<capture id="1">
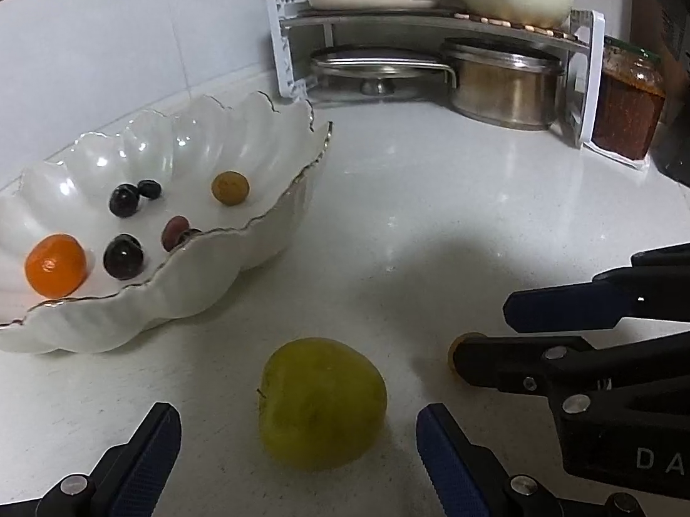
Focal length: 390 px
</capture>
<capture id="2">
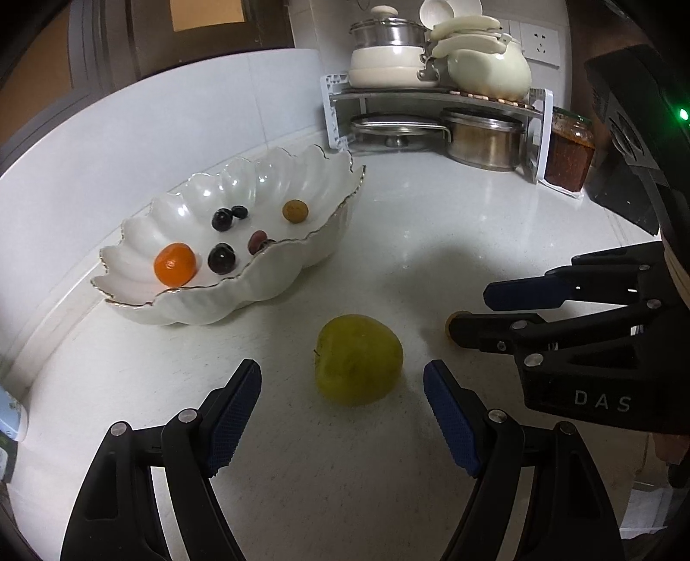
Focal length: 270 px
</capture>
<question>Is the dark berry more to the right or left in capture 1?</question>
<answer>left</answer>
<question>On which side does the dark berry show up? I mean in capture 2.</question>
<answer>left</answer>
